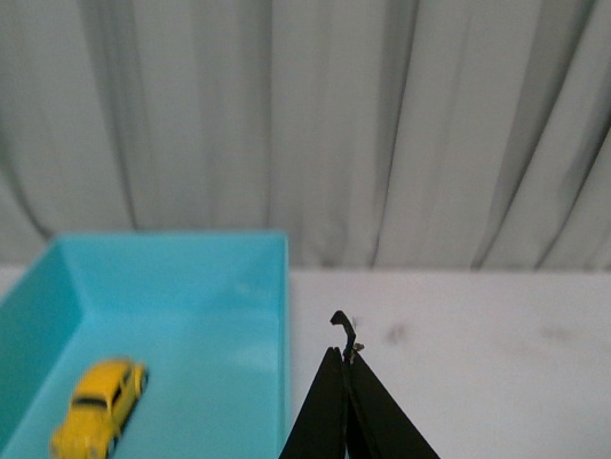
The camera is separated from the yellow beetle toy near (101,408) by thirty-five centimetres.
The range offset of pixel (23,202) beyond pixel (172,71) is eight centimetres.
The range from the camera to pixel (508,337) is fifty centimetres.
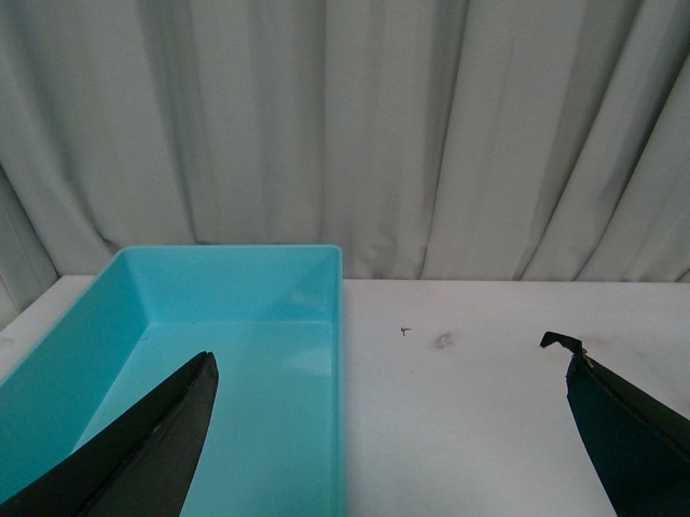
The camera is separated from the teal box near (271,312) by fifty-two centimetres.
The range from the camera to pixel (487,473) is thirty-six centimetres.
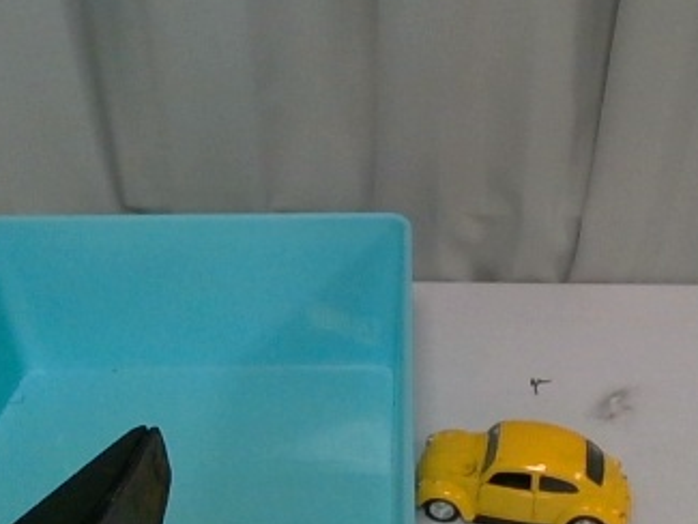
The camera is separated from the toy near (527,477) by forty centimetres.
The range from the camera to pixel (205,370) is fifty-three centimetres.
